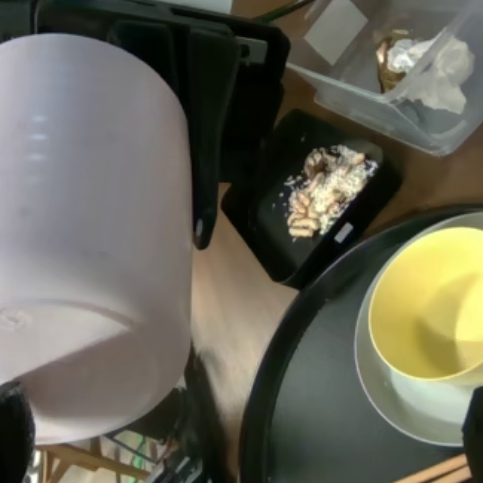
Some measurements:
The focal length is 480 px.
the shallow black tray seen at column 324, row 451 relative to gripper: Right 6.8cm, then down 28.2cm, then forward 23.5cm
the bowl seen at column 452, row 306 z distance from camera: 39.1cm
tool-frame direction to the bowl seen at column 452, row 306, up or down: Down
